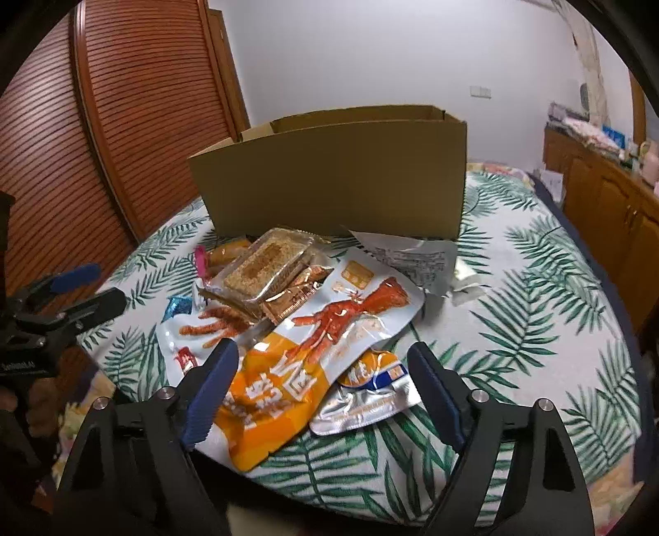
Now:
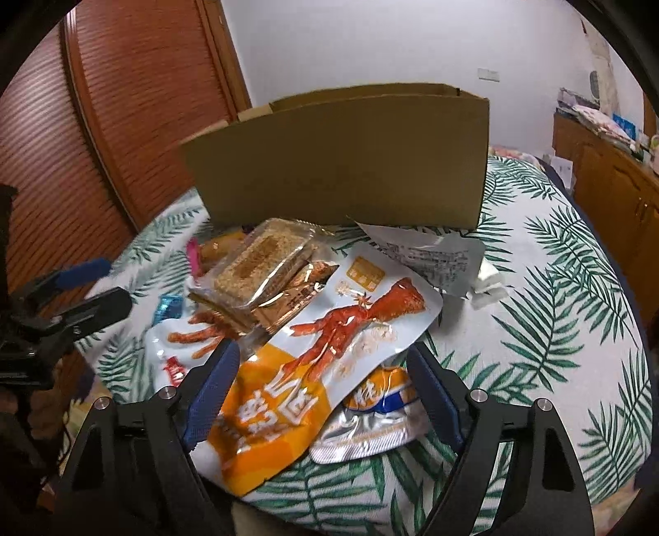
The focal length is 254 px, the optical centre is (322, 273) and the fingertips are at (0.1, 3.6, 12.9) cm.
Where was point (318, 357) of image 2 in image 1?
[317, 342]
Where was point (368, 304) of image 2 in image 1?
[359, 300]
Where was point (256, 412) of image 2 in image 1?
[263, 389]
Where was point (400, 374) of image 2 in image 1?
[388, 357]
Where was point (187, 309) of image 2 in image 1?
[196, 306]
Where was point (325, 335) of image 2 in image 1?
[323, 325]
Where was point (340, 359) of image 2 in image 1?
[336, 345]
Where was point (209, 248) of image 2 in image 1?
[217, 253]
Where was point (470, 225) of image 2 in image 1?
[452, 234]
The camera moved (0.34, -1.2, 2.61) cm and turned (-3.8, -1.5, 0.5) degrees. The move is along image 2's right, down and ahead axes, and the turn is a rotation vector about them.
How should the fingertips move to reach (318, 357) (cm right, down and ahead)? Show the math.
Same point in image 1: (317, 342)
Lens distortion: small
Corrected for the turn = (317, 342) rotated by (3.8, 1.5, -0.5) degrees = (324, 324)
Disparity in y = 324 - 357 = -33 px
Pixels from centre = 324 - 273 = 51 px
Depth = (focal length × move down - pixels from centre × move ahead) / disparity = (254 × (-1.2) - 51 × 2.61) / (-33) = (-304.8 - 133.11) / (-33) = -437.91 / (-33) = 13.3 cm
Right of the camera = (x - centre x) × depth / focal length = (318 - 322) × 13.3 / 254 = -0.2 cm
Down from the camera = (y - centre y) × depth / focal length = (357 - 273) × 13.3 / 254 = 4.4 cm
From the fingertips = (right, down, depth) - fingertips = (-0.2, 4.4, 13.3) - (0.1, 3.6, 12.9) = (-0.3, 0.8, 0.4) cm
Between the fingers? yes
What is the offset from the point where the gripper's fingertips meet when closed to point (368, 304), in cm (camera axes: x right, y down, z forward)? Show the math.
Same point in image 1: (359, 300)
Lens distortion: small
Corrected for the turn = (359, 300) rotated by (3.8, 1.5, -0.5) degrees = (366, 283)
Disparity in y = 283 - 304 = -21 px
Pixels from centre = 283 - 273 = 10 px
Depth = (focal length × move down - pixels from centre × move ahead) / disparity = (254 × (-1.2) - 10 × 2.61) / (-21) = (-304.8 - 26.1) / (-21) = -330.9 / (-21) = 15.8 cm
Right of the camera = (x - centre x) × depth / focal length = (368 - 322) × 15.8 / 254 = 2.9 cm
Down from the camera = (y - centre y) × depth / focal length = (304 - 273) × 15.8 / 254 = 1.9 cm
From the fingertips = (right, down, depth) - fingertips = (2.9, 1.9, 15.8) - (0.1, 3.6, 12.9) = (2.8, -1.7, 2.9) cm
Between the fingers? no
